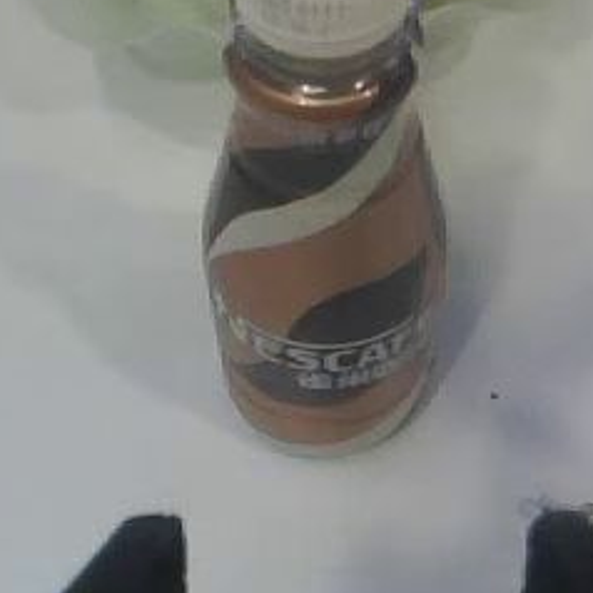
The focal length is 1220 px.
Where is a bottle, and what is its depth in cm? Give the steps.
Pixel: (322, 218)
Endpoints: (220, 159), (429, 159)
Span in pixels = 429 - 220 = 209 px
Real span ≈ 4.3 cm
Depth = focal length × real span / span in pixels = 1220 × 4.3 / 209 = 25.1 cm
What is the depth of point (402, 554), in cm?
31.8
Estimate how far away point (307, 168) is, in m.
0.23
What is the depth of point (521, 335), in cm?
35.2
